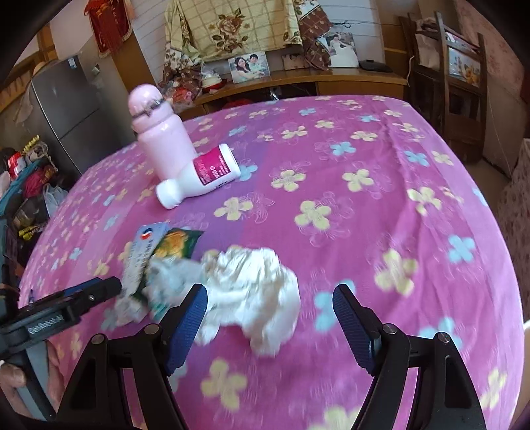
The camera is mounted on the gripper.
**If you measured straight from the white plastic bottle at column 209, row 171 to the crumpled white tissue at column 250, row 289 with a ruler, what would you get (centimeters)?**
About 15.4 centimetres.

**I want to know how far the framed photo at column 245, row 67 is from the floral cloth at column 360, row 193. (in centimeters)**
About 133.5 centimetres.

